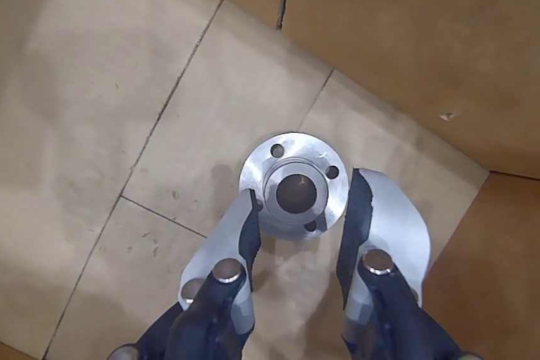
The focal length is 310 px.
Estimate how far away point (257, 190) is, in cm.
15.4
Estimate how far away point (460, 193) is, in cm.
17.5
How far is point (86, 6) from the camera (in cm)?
13.5
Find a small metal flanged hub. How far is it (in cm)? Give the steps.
Pixel: (296, 176)
Edge pixels: (271, 138), (321, 233)
Size in the image = sqrt((321 - 271)**2 + (233 - 138)**2) = 107 px
Real size ~ 5.4 cm
Distance from the camera = focal length * real size / size in the image = 310 * 5.4 / 107 = 15.6 cm
